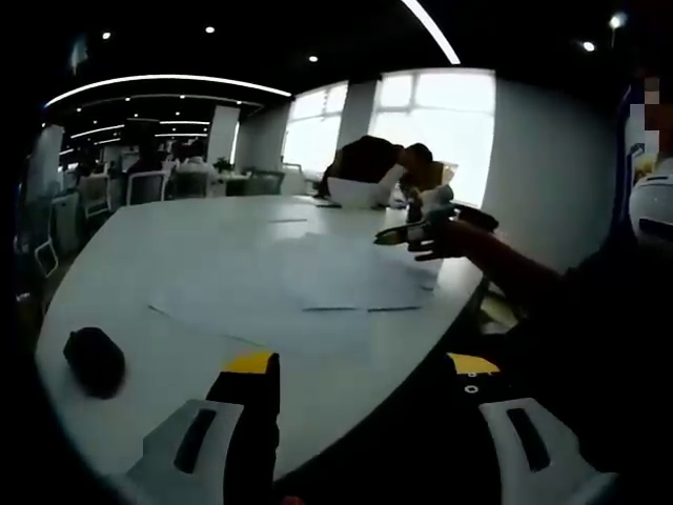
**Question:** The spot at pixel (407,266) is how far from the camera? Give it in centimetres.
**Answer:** 47.0 cm

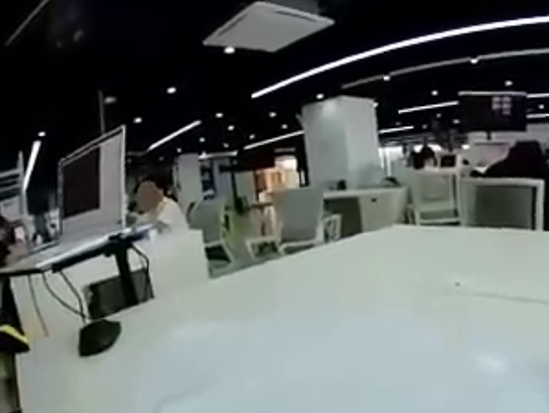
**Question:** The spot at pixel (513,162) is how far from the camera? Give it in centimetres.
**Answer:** 196.6 cm

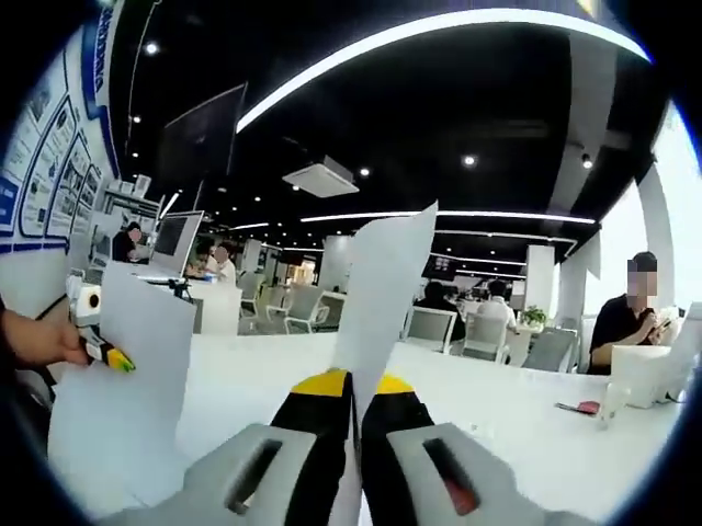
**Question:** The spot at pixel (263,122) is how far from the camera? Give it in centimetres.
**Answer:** 251.5 cm

